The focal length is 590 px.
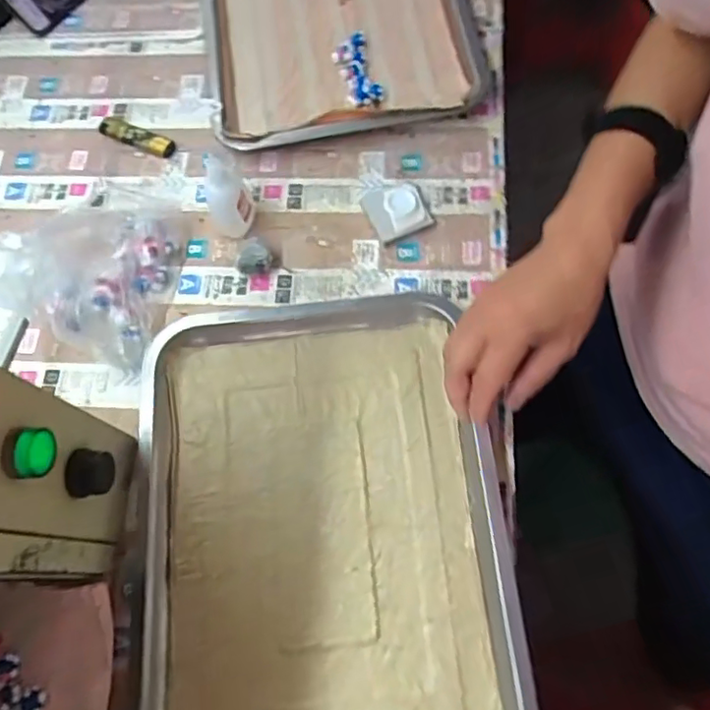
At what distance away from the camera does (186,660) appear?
40.8cm

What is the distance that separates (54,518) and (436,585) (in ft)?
0.838

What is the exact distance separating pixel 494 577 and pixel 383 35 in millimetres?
498

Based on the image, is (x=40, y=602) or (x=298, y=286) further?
(x=298, y=286)

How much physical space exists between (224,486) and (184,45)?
434 mm

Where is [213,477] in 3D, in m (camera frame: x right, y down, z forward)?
(-0.108, 0.094, 0.453)

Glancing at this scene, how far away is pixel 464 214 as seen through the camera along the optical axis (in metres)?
0.519

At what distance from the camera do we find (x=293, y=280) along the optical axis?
1.686 ft

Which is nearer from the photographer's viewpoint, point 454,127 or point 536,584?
point 454,127

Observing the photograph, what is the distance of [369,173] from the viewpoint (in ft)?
1.770

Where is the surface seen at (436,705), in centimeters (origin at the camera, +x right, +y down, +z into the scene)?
(5.3, 23.0, 38.8)

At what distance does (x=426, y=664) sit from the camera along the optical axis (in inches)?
15.69

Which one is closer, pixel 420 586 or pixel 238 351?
pixel 420 586

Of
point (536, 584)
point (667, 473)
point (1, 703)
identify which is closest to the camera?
point (1, 703)

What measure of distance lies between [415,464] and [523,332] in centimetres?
13.1

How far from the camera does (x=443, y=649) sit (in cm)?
40.2

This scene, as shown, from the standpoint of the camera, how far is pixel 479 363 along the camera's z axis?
1.313 feet

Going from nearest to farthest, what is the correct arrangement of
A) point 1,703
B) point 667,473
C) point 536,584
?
1. point 1,703
2. point 667,473
3. point 536,584

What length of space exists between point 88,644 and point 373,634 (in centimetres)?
19.7

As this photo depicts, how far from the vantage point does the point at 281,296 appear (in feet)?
1.673

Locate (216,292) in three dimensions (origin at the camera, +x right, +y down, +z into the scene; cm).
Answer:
(-12.0, -5.4, 51.5)

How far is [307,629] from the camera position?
1.353ft

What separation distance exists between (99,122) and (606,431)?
0.656m
